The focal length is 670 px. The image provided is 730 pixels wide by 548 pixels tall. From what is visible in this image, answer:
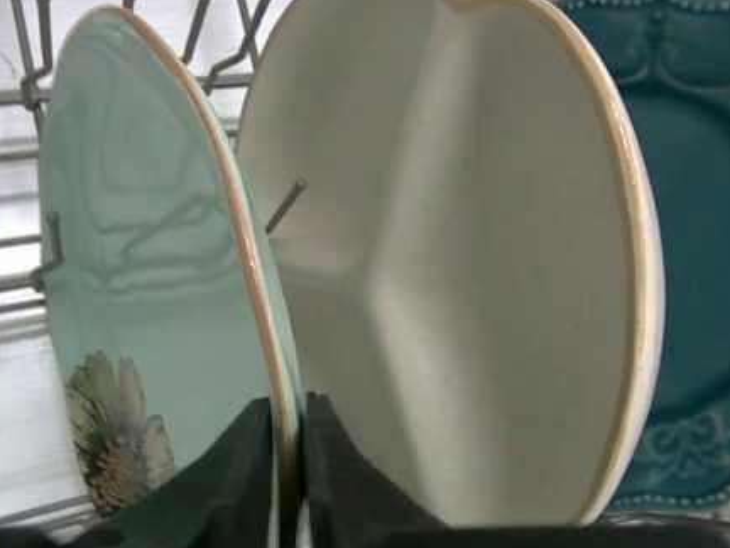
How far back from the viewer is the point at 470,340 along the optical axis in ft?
0.695

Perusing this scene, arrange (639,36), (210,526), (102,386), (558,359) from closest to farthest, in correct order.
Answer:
(210,526), (558,359), (102,386), (639,36)

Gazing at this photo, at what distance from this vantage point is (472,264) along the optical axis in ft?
0.683

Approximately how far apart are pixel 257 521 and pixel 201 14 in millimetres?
295

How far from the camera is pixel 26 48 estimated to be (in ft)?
1.062

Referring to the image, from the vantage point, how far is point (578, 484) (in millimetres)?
169

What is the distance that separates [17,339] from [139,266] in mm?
146

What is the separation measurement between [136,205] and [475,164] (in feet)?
0.321

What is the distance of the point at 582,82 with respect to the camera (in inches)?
6.27

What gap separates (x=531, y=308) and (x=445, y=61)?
74 mm

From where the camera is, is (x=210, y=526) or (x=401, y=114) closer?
(x=210, y=526)

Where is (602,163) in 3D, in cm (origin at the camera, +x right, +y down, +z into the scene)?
(5.3, -2.5, 15.7)

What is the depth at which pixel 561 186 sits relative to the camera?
6.74 inches

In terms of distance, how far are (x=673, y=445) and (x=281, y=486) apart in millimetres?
197

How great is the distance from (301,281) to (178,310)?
0.084 m

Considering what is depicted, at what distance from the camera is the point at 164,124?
0.160m

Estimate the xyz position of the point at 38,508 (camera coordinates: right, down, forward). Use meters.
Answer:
(-0.148, 0.106, 0.284)

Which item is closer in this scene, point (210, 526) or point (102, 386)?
point (210, 526)

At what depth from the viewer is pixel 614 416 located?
0.520 feet

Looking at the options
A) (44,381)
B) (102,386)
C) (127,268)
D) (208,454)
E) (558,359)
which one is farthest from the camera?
(44,381)

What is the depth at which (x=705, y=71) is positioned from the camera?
0.251 m

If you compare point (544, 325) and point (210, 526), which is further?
point (544, 325)

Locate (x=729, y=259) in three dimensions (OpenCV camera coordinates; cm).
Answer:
(13.2, -0.5, 25.4)
